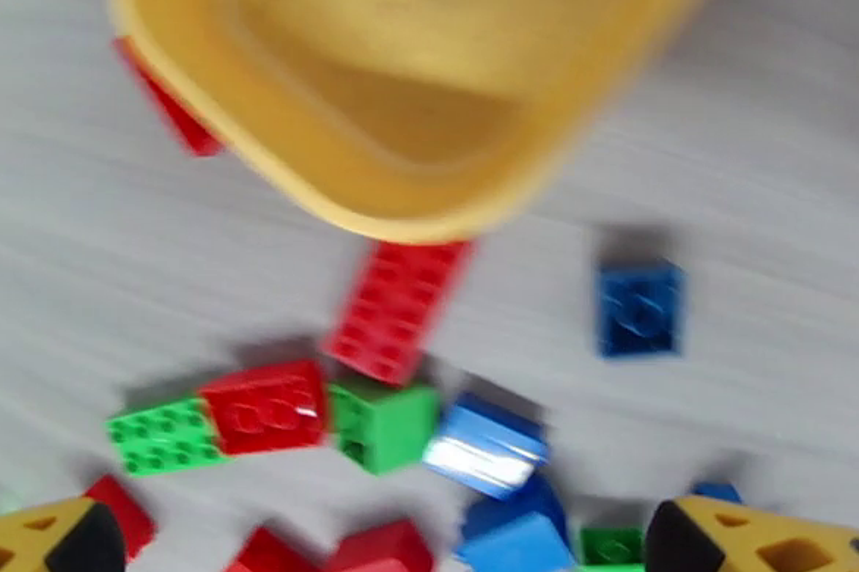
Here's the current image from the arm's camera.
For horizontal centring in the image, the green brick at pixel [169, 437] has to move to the right.
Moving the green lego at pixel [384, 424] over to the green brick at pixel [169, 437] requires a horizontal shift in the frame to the left.
